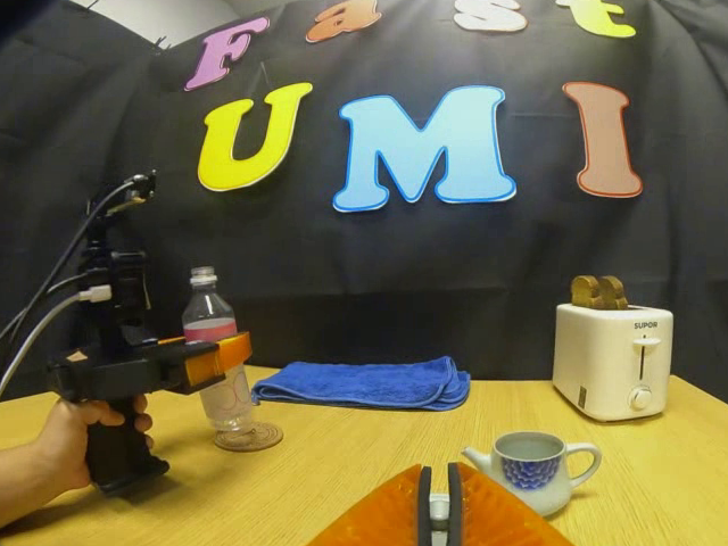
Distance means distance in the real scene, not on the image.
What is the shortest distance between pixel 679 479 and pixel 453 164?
0.63m

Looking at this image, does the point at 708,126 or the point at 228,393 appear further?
the point at 708,126

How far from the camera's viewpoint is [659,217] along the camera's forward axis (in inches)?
19.21

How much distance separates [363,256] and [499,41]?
627 millimetres

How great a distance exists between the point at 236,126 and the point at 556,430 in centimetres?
93.4

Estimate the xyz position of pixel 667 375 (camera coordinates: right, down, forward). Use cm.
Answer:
(36.0, 13.4, 30.8)

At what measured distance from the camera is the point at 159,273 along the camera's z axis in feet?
2.67

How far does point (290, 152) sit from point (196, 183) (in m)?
0.25

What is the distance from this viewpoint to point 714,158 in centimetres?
41.3

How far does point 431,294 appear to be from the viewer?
2.052 feet

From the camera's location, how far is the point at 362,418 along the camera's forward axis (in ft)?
1.51

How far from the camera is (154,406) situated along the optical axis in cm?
49.2

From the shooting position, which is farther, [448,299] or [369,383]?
[448,299]

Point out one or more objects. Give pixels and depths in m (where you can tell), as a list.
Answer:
- lidless white-and-blue ceramic teapot (534, 466): 0.196 m
- small white lid (440, 510)

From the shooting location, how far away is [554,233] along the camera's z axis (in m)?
0.56

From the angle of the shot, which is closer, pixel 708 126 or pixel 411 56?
pixel 708 126

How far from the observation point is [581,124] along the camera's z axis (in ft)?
1.79

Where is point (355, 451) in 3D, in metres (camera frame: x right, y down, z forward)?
(-0.017, 0.218, 0.354)
